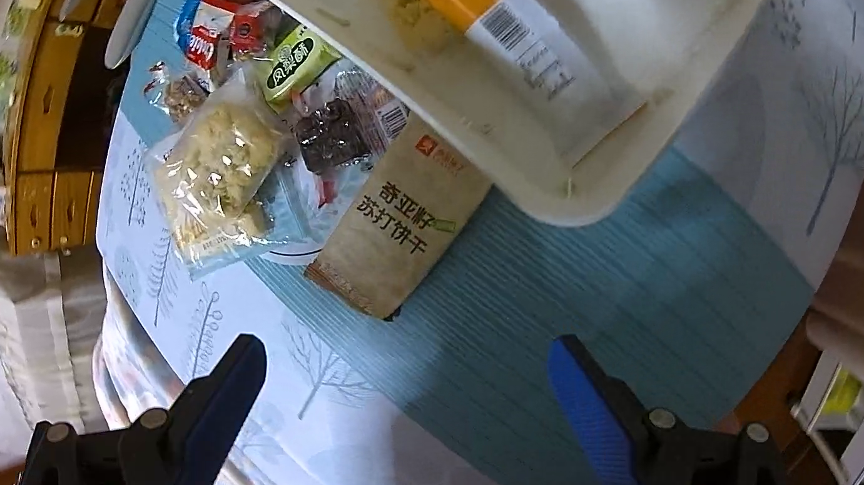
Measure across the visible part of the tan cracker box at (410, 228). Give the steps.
Physical size ≈ 5.8 cm
Endpoints: (359, 194), (445, 252)
Size in pixels = sqrt((445 - 359)^2 + (252 - 194)^2) = 104 px
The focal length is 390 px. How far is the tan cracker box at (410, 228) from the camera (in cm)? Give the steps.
Distance = focal length * physical size / size in pixels = 390 * 5.8 / 104 = 21.8 cm
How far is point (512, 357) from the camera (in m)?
0.21
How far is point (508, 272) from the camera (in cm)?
20.5
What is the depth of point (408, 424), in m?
0.24
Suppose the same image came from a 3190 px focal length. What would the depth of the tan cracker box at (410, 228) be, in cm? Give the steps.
Distance = focal length * physical size / size in pixels = 3190 * 5.8 / 104 = 177.9 cm
